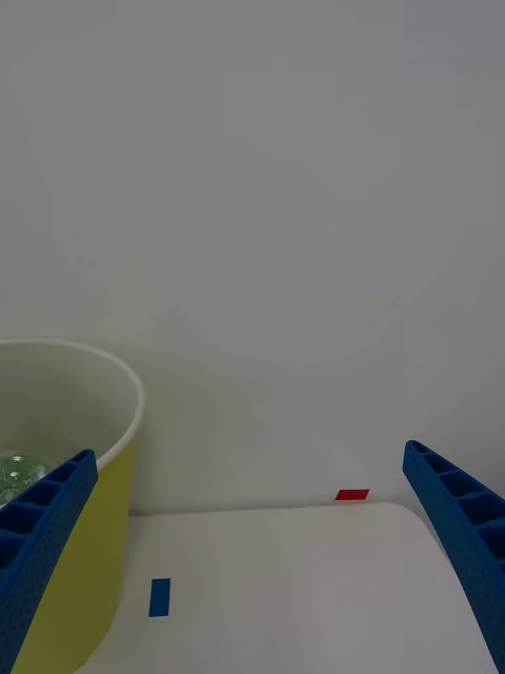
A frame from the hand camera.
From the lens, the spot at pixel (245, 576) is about 44 cm away.
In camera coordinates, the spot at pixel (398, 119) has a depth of 35 cm.
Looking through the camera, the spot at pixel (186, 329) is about 40 cm away.
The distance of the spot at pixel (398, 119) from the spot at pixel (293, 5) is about 12 cm.
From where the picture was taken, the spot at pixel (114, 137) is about 32 cm away.
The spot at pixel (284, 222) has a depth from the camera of 37 cm.
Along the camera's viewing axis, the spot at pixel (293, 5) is 30 cm out.
